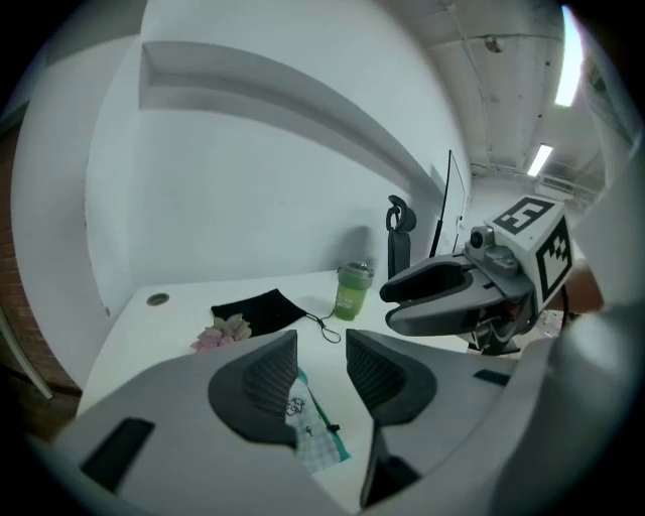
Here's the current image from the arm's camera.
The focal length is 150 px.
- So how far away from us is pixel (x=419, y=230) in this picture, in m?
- 1.375 meters
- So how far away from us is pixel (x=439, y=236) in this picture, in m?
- 0.945 meters
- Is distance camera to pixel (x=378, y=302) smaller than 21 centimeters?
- no
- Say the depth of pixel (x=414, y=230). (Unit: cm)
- 129.9 centimeters
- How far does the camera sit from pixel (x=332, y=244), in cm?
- 78.1 centimeters
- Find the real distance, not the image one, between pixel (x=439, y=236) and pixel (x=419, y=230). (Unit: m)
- 0.464 meters
